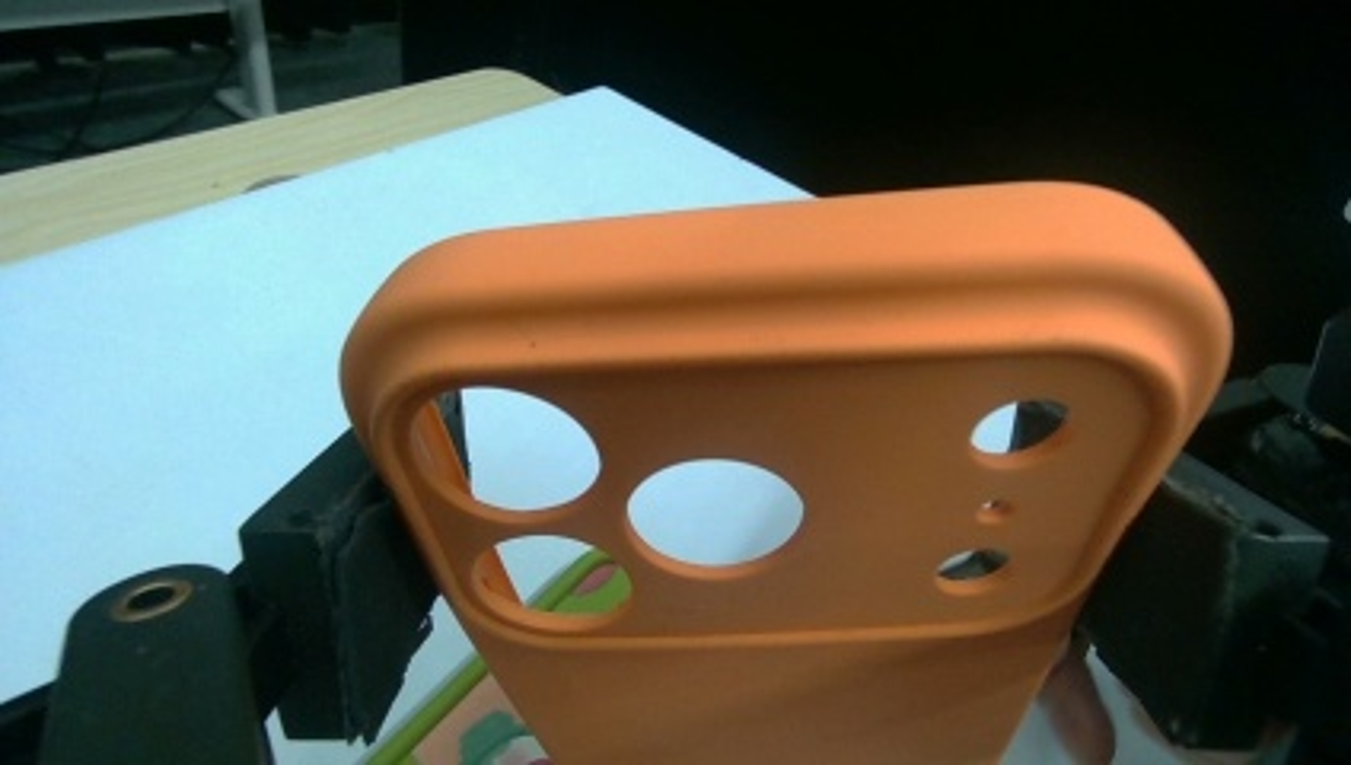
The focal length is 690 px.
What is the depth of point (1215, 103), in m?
0.61
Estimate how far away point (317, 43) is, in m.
1.98
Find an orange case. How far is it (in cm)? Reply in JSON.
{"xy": [801, 339], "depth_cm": 5.3}
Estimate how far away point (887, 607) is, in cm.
7.7
